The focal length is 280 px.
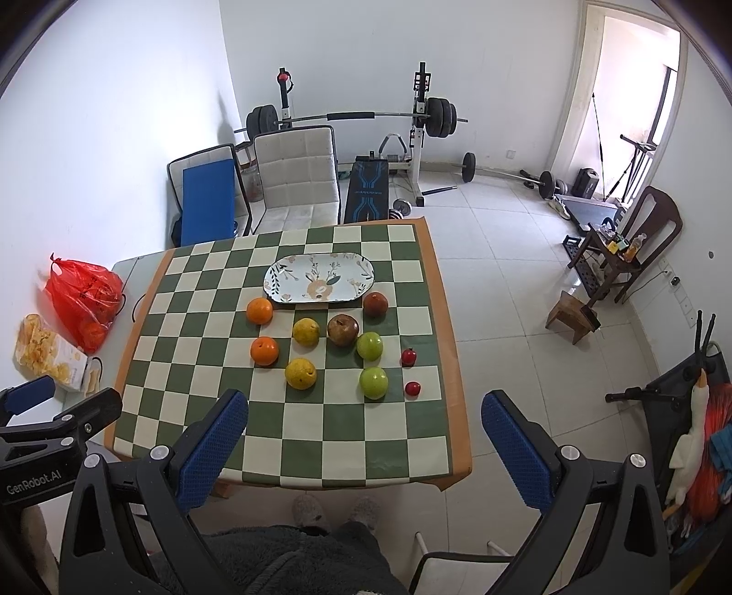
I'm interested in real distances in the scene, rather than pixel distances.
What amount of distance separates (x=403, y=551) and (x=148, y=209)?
186.5cm

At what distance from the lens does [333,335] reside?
55.4cm

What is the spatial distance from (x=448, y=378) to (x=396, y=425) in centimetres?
14.1

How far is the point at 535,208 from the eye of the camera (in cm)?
209.0

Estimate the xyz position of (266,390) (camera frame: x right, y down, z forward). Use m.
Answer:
(-0.198, 0.162, 0.533)

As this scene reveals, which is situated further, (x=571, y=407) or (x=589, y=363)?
(x=589, y=363)

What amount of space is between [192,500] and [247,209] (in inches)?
59.41

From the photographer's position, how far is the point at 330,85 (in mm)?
1658

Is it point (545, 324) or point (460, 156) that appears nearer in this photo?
point (545, 324)

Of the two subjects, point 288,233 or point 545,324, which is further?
point 545,324

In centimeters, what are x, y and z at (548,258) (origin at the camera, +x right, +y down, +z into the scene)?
(135.5, -37.9, 172.0)

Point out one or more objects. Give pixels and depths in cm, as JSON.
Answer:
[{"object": "plate", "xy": [319, 285], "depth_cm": 67.3}]

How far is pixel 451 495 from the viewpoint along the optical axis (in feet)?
3.13

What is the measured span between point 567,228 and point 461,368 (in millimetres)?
1801

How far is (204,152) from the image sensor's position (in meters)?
1.06

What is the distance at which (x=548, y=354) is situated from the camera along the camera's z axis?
1307mm

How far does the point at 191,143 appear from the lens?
1.24 m

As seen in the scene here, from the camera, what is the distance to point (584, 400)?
1.13 meters
